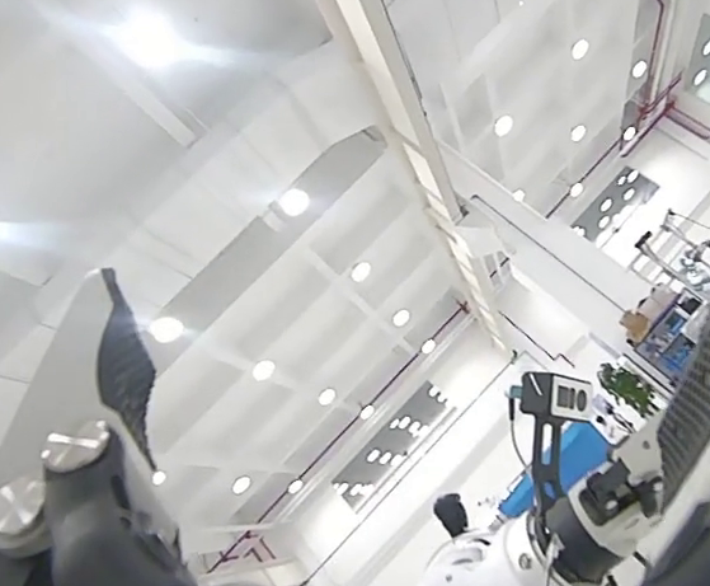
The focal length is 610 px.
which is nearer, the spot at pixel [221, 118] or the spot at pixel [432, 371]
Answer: the spot at pixel [221, 118]
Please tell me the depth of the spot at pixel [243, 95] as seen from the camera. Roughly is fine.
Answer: around 3.8 m
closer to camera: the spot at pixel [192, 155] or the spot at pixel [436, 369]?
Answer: the spot at pixel [192, 155]
